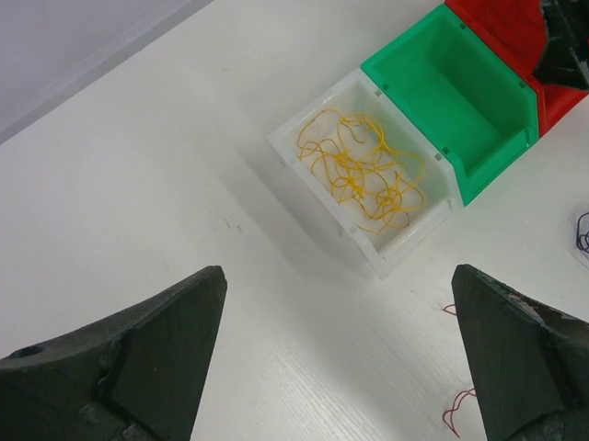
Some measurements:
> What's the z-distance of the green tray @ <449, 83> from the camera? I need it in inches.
~19.3 inches.
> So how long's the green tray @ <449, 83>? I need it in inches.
~7.1 inches.
